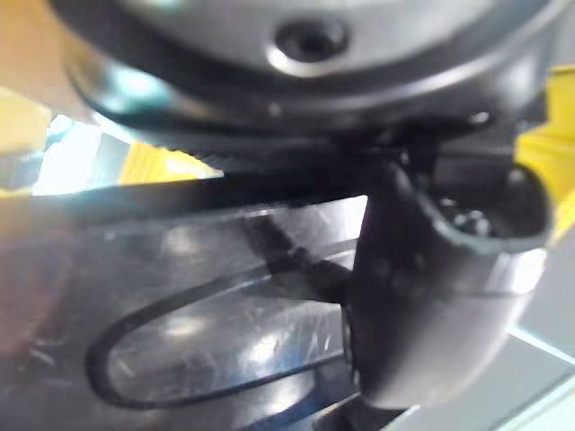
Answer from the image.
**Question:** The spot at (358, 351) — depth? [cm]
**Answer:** 7.1 cm.

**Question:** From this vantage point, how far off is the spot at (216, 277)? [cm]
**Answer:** 6.7 cm.

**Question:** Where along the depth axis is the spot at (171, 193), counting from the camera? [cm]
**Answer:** 6.4 cm.

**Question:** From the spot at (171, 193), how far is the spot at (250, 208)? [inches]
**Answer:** 0.8 in.

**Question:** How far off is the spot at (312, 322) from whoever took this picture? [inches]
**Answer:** 3.5 in.

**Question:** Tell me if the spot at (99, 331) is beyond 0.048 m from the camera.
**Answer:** Yes.

